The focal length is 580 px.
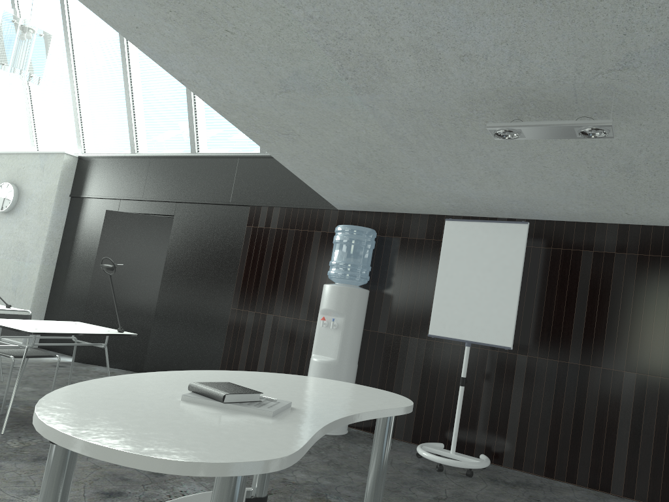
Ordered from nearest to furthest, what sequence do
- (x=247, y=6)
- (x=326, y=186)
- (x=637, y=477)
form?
(x=247, y=6) < (x=637, y=477) < (x=326, y=186)

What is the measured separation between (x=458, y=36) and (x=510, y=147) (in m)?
1.12

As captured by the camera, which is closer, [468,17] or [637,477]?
[468,17]

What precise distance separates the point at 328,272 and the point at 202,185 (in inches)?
87.4

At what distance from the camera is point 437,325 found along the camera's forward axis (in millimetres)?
4598

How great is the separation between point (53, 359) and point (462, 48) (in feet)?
19.4

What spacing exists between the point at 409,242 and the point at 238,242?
1.93 metres

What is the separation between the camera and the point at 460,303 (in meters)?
4.52

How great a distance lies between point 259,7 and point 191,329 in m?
4.21

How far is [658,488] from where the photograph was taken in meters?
4.09

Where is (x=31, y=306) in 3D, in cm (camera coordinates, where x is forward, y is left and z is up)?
(728, 381, -69)

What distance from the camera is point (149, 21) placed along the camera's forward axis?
3105 mm

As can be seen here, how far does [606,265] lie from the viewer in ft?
14.6

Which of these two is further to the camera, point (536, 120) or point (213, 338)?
point (213, 338)

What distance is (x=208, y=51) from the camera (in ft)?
10.7

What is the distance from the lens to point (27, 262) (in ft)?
24.5

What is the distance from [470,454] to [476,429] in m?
0.21

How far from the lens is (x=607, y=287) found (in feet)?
14.5

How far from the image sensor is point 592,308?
444cm

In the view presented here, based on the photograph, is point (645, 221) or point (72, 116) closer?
point (645, 221)

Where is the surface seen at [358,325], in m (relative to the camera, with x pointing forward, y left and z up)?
(4.98, -0.20, -0.64)

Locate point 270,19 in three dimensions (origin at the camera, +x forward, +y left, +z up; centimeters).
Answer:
(286, 31, 114)

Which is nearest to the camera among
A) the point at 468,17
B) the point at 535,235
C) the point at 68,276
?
the point at 468,17
